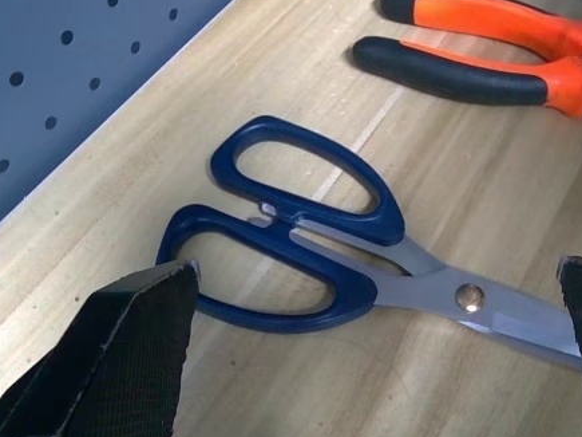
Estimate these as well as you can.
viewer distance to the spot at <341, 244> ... 19.4 cm
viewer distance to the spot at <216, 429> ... 17.0 cm
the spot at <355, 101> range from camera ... 22.8 cm
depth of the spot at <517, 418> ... 16.0 cm
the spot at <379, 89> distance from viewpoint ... 23.0 cm
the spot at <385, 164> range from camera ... 21.2 cm
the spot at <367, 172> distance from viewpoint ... 20.3 cm
